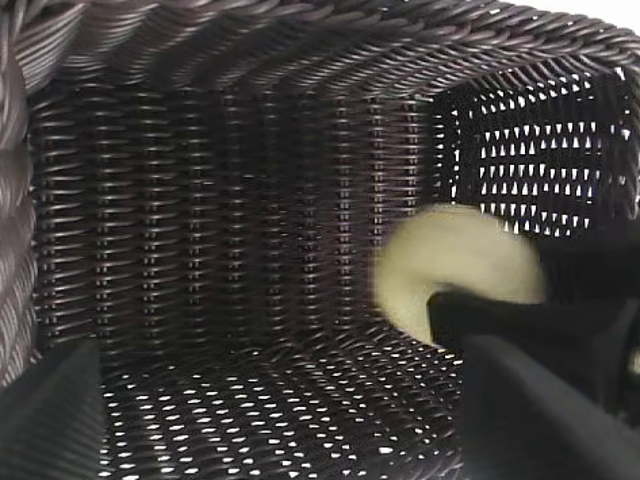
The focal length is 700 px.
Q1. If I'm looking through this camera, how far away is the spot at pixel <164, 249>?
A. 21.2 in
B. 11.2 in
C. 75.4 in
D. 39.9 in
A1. B

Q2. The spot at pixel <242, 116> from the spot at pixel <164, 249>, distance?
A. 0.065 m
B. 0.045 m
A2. A

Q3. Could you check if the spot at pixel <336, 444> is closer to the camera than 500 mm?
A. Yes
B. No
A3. A

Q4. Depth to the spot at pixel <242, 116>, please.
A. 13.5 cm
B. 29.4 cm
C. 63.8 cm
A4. B

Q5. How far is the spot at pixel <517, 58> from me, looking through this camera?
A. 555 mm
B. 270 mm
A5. B

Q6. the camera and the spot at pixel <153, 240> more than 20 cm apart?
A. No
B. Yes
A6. B

